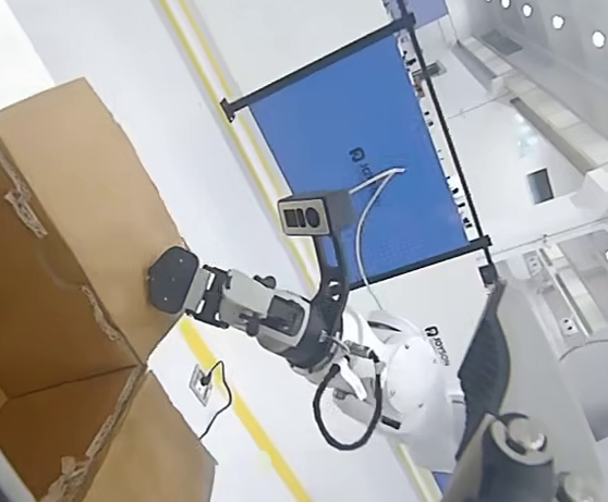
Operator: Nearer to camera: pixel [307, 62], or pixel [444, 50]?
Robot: Pixel [307, 62]
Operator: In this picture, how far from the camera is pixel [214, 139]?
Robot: ~2.88 m
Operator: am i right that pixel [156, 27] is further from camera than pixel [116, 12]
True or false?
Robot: True
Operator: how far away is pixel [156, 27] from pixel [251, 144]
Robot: ~0.91 m
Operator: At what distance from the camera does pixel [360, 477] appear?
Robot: ~3.17 m
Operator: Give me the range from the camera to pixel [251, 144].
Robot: ~3.27 m
